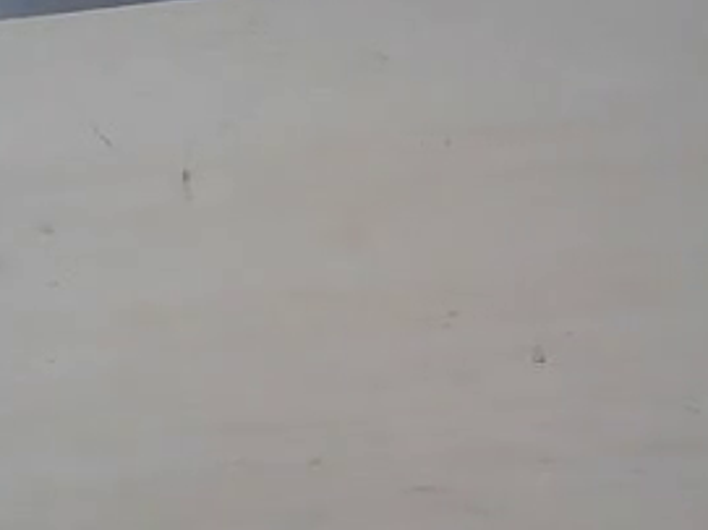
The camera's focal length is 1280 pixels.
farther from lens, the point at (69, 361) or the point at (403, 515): point at (69, 361)
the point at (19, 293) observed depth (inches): 18.6
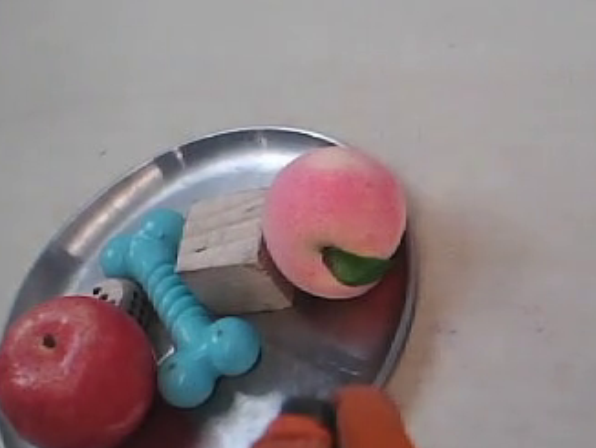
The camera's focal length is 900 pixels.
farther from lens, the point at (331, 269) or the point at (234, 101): point at (234, 101)
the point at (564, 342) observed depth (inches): 17.3
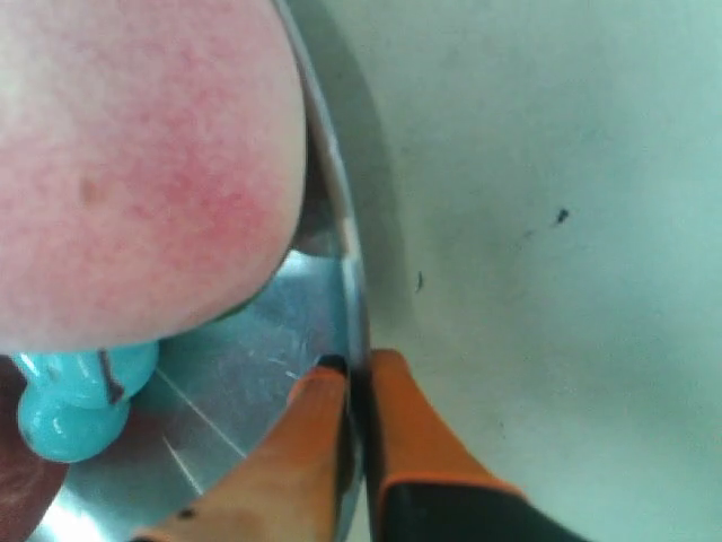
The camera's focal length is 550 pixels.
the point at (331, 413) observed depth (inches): 3.5
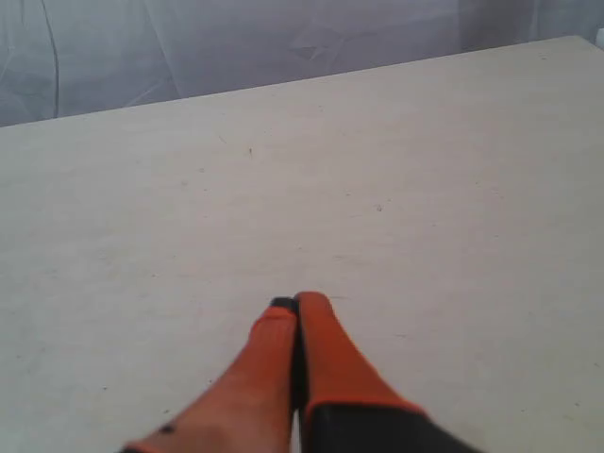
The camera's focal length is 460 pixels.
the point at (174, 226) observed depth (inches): 17.4
